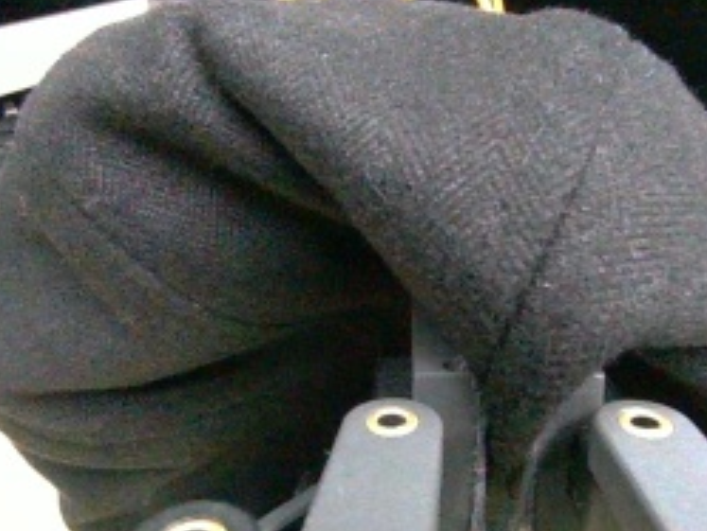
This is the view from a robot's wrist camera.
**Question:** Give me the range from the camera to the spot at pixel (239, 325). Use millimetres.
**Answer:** Depth: 89 millimetres.

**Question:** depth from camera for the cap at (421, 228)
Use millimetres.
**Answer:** It's about 70 millimetres away.

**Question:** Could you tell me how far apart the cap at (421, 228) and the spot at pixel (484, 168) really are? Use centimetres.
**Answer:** I get 1.0 centimetres.

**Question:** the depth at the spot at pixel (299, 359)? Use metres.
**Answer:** It's roughly 0.112 metres from the lens.

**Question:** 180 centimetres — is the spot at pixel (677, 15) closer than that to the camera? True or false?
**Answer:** True.

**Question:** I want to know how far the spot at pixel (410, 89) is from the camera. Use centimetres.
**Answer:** That's 7.7 centimetres.

